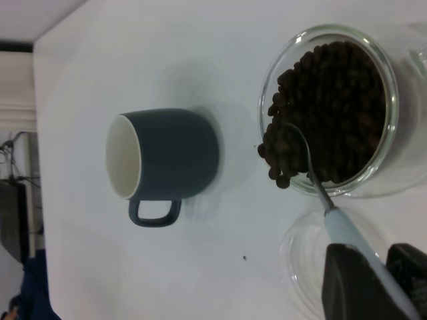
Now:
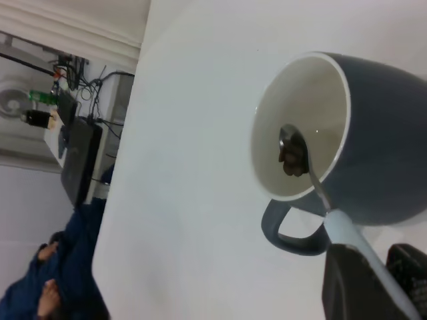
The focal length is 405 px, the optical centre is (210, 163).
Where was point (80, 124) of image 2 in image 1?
[3, 187]
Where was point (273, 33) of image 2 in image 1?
[121, 87]
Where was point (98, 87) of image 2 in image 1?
[10, 148]
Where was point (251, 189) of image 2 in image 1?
hidden
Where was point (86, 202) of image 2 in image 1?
[30, 256]
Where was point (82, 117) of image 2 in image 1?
[3, 179]
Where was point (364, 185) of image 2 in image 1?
[163, 177]
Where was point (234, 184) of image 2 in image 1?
hidden
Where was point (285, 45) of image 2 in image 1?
[130, 95]
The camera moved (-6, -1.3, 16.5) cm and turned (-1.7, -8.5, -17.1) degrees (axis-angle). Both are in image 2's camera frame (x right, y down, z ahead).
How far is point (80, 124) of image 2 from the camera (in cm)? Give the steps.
Same point in image 1: (3, 187)
Lens distortion: small
With the camera's turn undone = (3, 187) rotated by (1.7, 8.5, 17.1) degrees = (77, 124)
Shift in x = 77 - 80 = -3 px, too small to triangulate
Depth by eye ~ 135.0 cm
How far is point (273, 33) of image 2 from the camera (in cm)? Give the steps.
Same point in image 1: (121, 87)
Lens distortion: small
With the camera's turn undone = (121, 87) rotated by (1.7, 8.5, 17.1) degrees = (209, 62)
Shift in x = 209 - 273 = -64 px
Pixels from centre = 209 - 210 = -1 px
Depth = (focal length * move right - pixels from centre * move ahead) / shift = (405 * (-6) - (-1) * 16.5) / (-64) = (-2430 - (-16.5)) / (-64) = -2413.5 / (-64) = 37.7 cm
